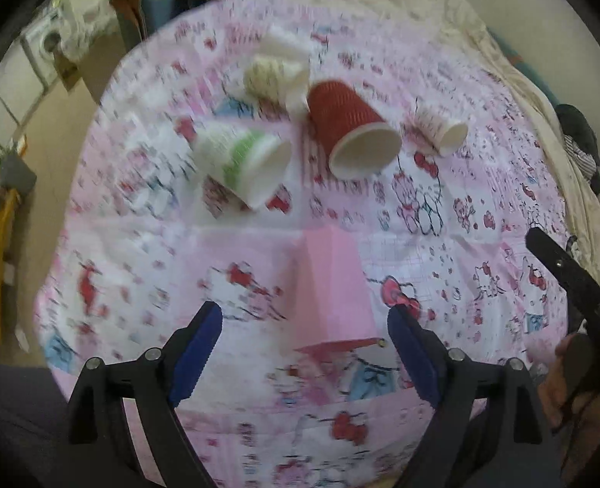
From this vantage point, how far off is the spot at pixel column 376, row 72 (millimeters)?
351 mm
distance camera the spot at pixel column 310, row 104
In millimeters, please.
256 mm
how far apart the spot at pixel column 310, row 104 and the spot at pixel column 273, row 125
In millimeters, please.
53 mm
How far away from the viewer does the spot at pixel column 273, row 125 sit (millimeters)?
269 mm
Please report the distance between the lens and the spot at pixel column 208, row 146. In millimeters, please.
191 mm
Between the spot at pixel column 462, row 199 and the spot at pixel column 412, row 98, which is nearer the lens?
the spot at pixel column 462, row 199
what is distance of the spot at pixel column 288, row 389 to the camera
In millimeters, please.
171 mm
